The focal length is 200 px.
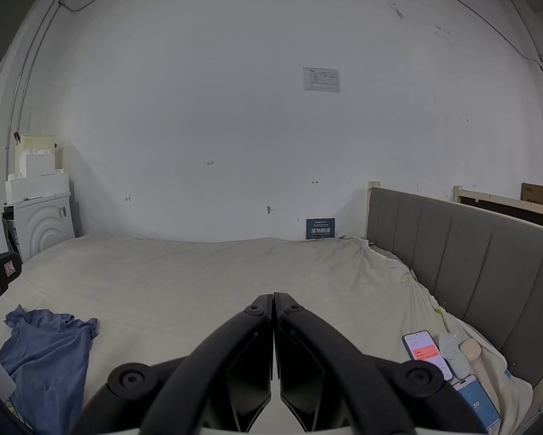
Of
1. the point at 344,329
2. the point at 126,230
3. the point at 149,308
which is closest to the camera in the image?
the point at 344,329

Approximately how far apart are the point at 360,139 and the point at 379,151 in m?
0.14

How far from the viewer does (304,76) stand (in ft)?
3.27

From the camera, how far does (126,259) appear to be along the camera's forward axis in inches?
32.60

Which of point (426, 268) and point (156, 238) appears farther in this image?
point (156, 238)

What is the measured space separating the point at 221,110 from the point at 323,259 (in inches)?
38.56

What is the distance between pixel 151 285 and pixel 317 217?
929mm

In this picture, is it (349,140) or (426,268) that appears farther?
(349,140)

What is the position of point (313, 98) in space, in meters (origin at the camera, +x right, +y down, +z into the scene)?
(0.244, -0.692, 1.028)

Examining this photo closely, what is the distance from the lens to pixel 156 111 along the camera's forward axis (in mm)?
1050

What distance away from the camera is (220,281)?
70.3 cm

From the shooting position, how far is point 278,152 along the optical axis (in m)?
1.10

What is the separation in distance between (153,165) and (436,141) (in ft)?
6.32

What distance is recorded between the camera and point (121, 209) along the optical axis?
119.2cm

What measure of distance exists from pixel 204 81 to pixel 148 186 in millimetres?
748

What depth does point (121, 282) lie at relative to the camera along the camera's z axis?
61.8cm

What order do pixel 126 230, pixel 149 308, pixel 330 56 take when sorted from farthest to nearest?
1. pixel 126 230
2. pixel 330 56
3. pixel 149 308

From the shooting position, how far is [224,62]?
98.0 cm

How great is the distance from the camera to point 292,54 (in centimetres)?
96.1

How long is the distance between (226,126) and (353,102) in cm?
77.4

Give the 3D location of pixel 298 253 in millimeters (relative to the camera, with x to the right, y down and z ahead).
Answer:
(127, 172, 955)

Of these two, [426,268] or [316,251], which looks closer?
[426,268]

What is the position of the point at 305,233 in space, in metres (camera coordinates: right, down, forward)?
(0.205, 0.098, 1.203)
